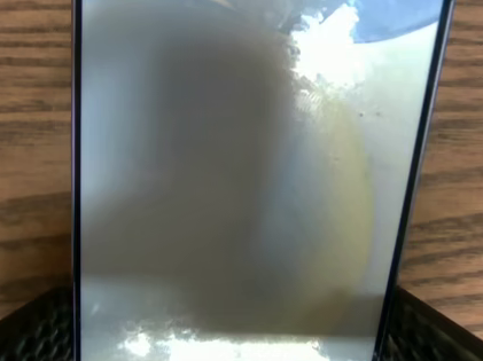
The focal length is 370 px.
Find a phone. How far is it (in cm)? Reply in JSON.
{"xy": [257, 72], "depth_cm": 7.5}
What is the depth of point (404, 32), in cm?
7.4
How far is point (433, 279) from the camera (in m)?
0.094
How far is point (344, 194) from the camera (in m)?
0.081
